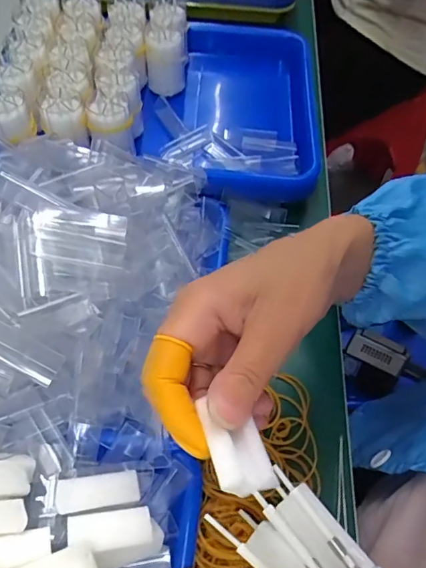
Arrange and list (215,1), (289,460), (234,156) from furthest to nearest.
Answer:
(215,1)
(234,156)
(289,460)

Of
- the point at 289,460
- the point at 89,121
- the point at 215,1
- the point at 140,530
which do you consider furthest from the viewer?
the point at 215,1

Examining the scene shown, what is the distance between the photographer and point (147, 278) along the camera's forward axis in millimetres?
351

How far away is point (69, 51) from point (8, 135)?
4.52 inches

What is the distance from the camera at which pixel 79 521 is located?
24.2 cm

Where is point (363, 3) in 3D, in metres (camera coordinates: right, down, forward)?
(0.297, -0.546, 1.010)

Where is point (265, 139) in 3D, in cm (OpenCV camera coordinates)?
(5.3, -14.3, 50.2)

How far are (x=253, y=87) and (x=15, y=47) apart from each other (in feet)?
1.008

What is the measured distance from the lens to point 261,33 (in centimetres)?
61.0

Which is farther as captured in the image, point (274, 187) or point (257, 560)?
point (274, 187)

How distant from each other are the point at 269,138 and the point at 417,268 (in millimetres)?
267

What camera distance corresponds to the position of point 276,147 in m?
0.500

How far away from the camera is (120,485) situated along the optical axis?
261 millimetres

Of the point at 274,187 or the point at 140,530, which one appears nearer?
the point at 140,530

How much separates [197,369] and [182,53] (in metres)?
0.422

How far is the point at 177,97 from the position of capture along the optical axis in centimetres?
56.3

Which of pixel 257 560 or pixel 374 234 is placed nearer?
pixel 257 560

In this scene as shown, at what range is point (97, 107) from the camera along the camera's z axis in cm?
44.5

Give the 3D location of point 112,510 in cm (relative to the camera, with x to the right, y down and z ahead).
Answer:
(-5.7, 12.8, 25.2)

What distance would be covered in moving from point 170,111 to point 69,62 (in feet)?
0.363

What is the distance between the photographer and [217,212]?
0.454 meters

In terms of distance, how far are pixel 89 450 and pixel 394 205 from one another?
0.250 meters

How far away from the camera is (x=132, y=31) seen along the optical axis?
1.744ft
